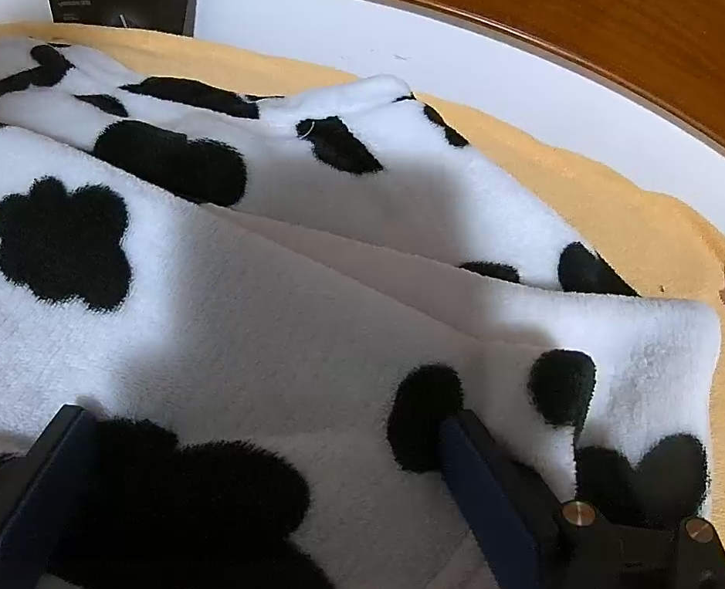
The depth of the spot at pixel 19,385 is 0.09 metres.
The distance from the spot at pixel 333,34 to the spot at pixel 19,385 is 0.27 metres.
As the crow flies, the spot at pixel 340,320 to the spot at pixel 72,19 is 0.34 metres.
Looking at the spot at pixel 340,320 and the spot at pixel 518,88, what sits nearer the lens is the spot at pixel 340,320.
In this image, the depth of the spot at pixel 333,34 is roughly 0.27 metres.
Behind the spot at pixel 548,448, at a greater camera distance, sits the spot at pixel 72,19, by 0.17 metres.
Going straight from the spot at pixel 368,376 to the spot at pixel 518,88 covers 0.24 metres.
